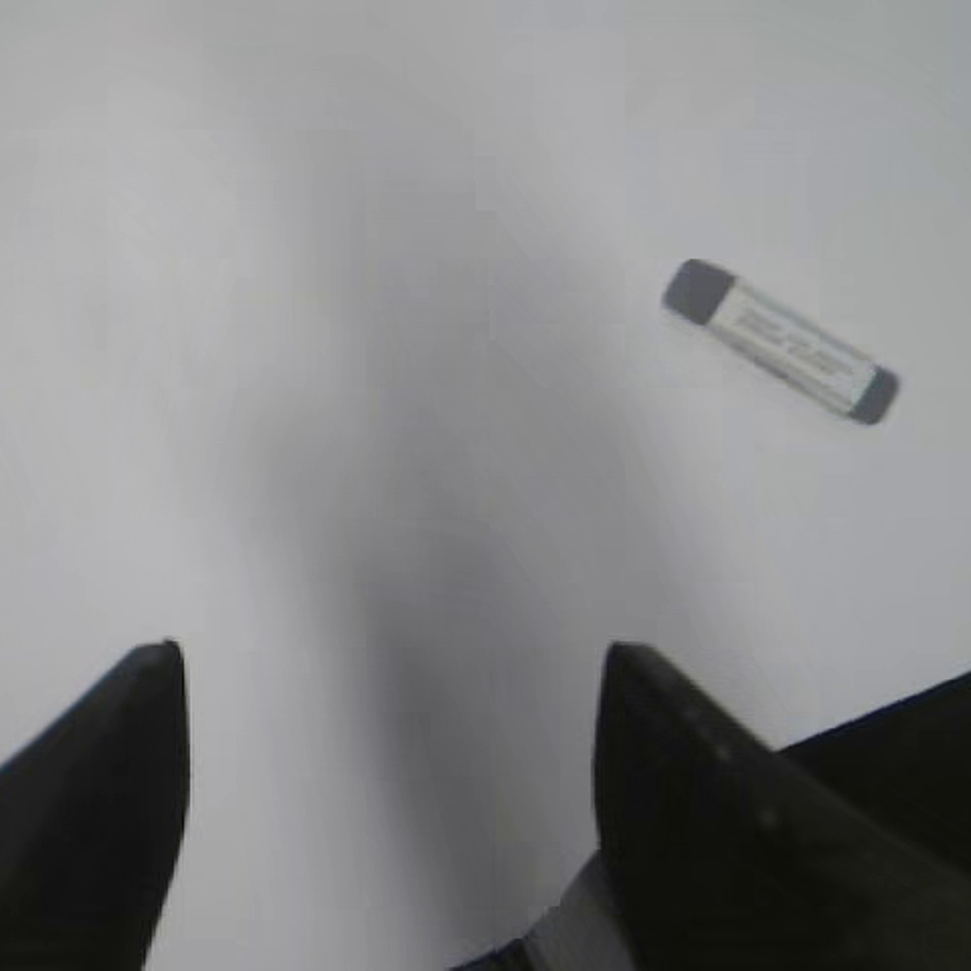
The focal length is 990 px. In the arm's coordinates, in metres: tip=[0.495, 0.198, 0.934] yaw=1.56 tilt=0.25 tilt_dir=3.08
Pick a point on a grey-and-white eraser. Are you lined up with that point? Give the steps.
Grey-and-white eraser: pixel (826, 369)
Going straight down, the gripper lands at: (370, 498)
Error right in the image ≈ 0.122 m
Error up in the image ≈ 0.036 m
Image right, in the arm's axes = (cos(yaw), sin(yaw)) = (cos(1.56), sin(1.56)) = (0.011, 1.000)
Image up, in the arm's axes = (-sin(yaw), cos(yaw)) = (-1.000, 0.011)
Move = error right · image right + error up · image up = 0.122 · (0.011, 1.000) + 0.036 · (-1.000, 0.011) = (-0.035, 0.122) m
Target = tip + move = (0.495, 0.198) + (-0.035, 0.122) = (0.460, 0.320) m
Distance to move = √((-0.035)² + 0.122²) = 0.127 m
Lined up (within 0.02 m)? 0.127 ≥ 0.02, so no
